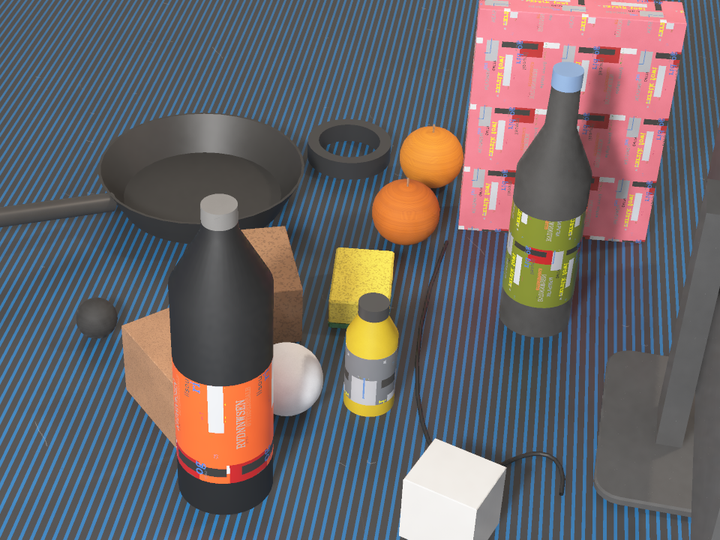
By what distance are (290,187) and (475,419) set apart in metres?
0.414

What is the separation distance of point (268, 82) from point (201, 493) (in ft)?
2.587

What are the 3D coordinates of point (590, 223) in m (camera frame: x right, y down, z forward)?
(0.266, -0.054, 1.667)

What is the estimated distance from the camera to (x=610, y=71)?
5.081 ft

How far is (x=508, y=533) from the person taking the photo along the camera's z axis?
4.290 feet

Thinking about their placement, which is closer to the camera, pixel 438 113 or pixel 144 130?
pixel 144 130

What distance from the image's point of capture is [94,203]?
1.623 m

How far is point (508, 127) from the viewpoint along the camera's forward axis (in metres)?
1.600

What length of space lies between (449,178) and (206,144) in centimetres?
30.7

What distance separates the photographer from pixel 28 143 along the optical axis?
1801 millimetres

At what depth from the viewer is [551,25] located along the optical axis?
152.2 centimetres

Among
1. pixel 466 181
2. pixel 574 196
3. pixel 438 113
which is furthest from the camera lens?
pixel 438 113

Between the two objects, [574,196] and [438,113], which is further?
[438,113]

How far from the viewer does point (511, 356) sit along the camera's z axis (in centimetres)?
150.7

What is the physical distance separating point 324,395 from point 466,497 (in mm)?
251

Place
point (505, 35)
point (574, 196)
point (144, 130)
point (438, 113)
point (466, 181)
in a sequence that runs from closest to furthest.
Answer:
point (574, 196), point (505, 35), point (466, 181), point (144, 130), point (438, 113)

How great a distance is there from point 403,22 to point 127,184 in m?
0.566

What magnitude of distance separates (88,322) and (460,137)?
596 millimetres

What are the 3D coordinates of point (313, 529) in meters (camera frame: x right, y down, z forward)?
(-0.042, 0.234, 1.302)

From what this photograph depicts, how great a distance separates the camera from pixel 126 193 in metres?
1.714

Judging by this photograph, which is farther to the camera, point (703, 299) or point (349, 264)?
point (349, 264)

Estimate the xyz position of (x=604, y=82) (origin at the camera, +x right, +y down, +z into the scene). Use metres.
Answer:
(0.263, -0.202, 1.557)

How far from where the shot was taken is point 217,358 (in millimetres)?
1201
